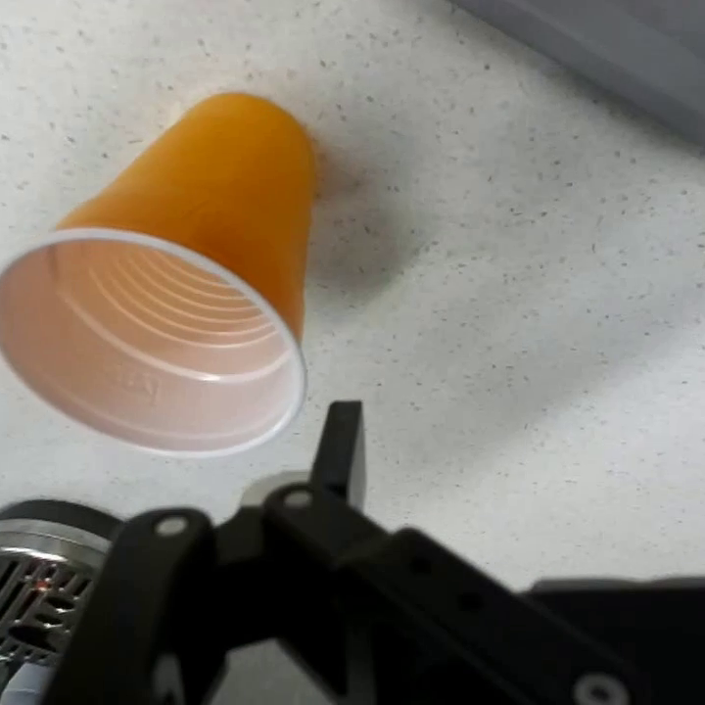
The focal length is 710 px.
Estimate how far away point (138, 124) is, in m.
0.286
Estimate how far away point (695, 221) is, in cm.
30.0
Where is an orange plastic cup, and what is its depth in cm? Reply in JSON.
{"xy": [148, 302], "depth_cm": 26.0}
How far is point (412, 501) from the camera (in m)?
0.453
